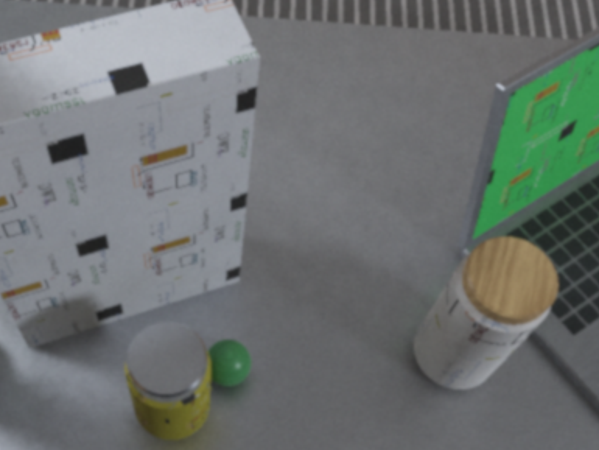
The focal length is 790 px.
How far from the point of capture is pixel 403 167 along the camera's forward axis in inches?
32.03

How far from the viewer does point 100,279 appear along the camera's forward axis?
62.0 centimetres

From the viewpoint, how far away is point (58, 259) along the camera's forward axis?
0.569 meters

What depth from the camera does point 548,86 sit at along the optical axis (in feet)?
2.136

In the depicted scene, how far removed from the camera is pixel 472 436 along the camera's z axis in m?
0.678

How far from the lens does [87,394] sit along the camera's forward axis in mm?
658

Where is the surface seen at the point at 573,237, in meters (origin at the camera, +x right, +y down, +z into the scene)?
(0.259, 0.014, 0.778)

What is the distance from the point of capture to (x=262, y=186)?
784 mm

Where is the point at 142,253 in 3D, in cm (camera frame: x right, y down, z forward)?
(-12.3, 2.2, 61.2)

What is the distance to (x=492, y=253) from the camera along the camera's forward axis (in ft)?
1.943

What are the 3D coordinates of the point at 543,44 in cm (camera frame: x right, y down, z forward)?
(26.7, -19.7, 91.8)

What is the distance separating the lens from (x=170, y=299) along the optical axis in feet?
2.304
